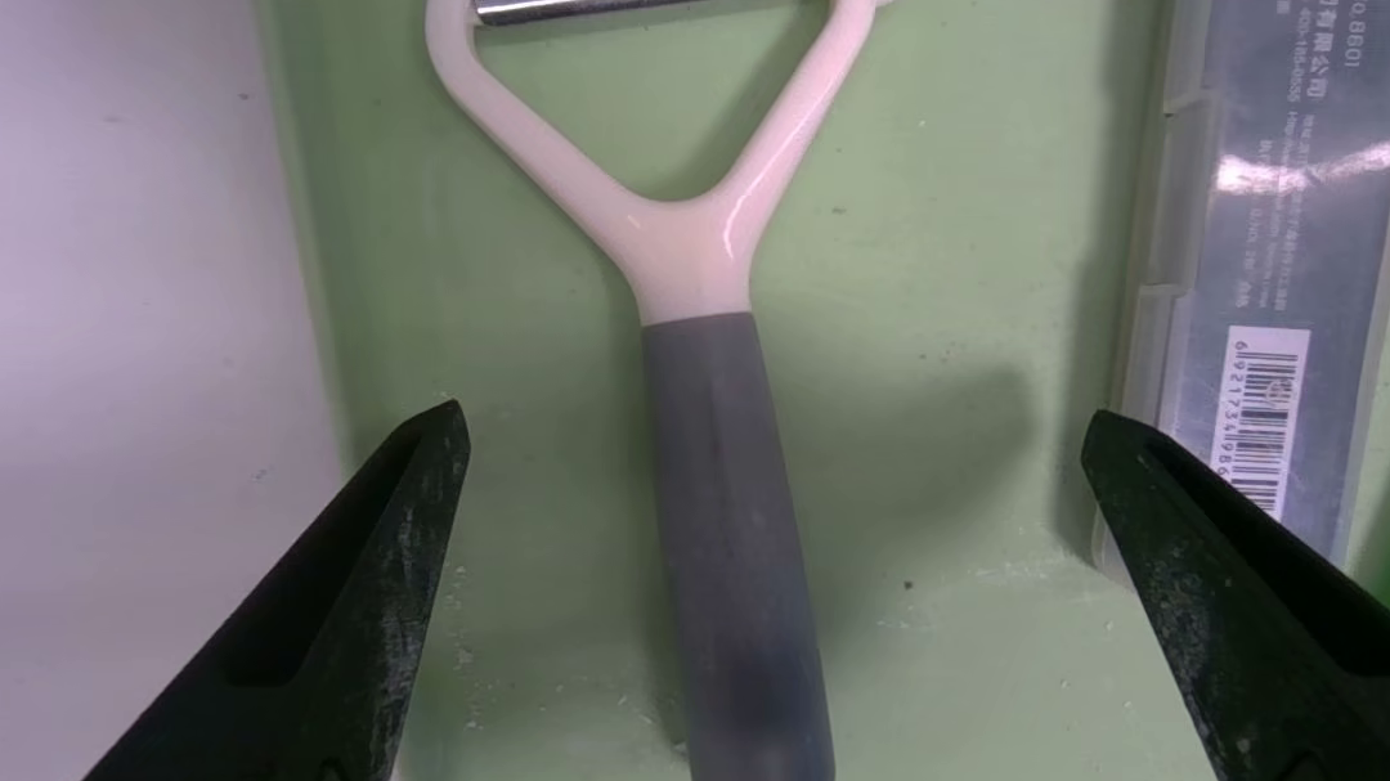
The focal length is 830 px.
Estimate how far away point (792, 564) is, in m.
0.13
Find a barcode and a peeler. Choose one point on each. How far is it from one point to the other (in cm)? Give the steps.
Barcode: pixel (1261, 380), depth ≈ 12.7 cm
Peeler: pixel (678, 245), depth ≈ 12.5 cm
Gap across the image ≈ 9.2 cm
Depth gap = 12.7 − 12.5 = 0.2 cm
Total distance = √(gap across the image² + depth gap²) = √(9.2² + 0.2²) = 9.2 cm
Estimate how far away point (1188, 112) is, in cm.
12.4
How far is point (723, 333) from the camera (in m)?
0.12
